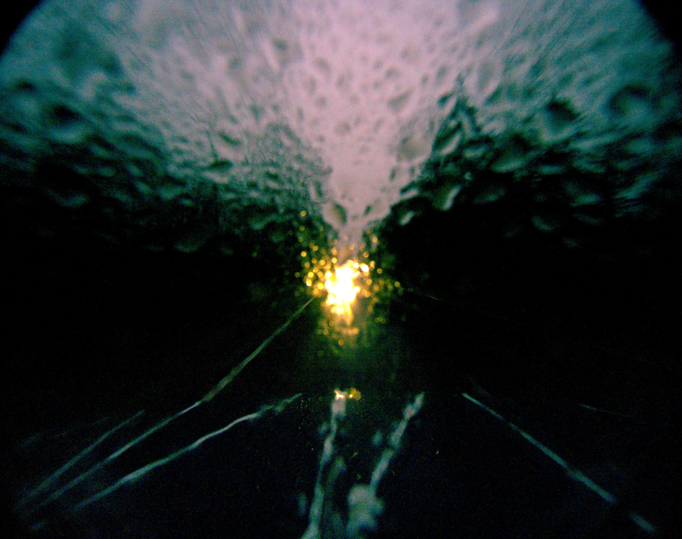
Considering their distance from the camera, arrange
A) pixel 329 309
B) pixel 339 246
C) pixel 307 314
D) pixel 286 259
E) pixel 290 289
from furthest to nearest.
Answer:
pixel 339 246 → pixel 286 259 → pixel 290 289 → pixel 329 309 → pixel 307 314

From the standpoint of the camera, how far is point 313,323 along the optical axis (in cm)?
759

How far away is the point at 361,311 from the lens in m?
9.45

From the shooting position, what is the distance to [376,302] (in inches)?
474

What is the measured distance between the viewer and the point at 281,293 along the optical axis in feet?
64.8

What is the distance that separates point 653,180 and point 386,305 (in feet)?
60.0

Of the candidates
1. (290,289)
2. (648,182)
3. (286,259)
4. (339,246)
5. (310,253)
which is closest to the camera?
(648,182)

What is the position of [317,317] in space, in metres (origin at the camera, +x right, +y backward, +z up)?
(-0.87, -8.54, -1.62)

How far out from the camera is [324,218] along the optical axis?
4003 cm

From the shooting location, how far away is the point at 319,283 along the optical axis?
99.3 ft

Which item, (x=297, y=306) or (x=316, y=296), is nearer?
(x=297, y=306)

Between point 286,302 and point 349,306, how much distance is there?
4.33 metres

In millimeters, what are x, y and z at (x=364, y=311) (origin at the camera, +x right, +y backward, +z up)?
(853, -9447, -1552)

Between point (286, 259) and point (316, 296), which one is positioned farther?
point (286, 259)

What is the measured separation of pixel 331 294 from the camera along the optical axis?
16785mm

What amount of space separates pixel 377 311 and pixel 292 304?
481 cm

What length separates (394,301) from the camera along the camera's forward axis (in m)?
12.3

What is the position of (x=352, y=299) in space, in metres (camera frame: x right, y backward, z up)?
(0.58, -13.31, -1.49)

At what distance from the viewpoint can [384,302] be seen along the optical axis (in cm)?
1164

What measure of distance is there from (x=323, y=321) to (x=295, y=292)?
11.8m

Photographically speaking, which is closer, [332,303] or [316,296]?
[332,303]

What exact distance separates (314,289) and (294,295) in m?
4.84

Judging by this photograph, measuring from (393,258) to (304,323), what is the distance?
57.2m
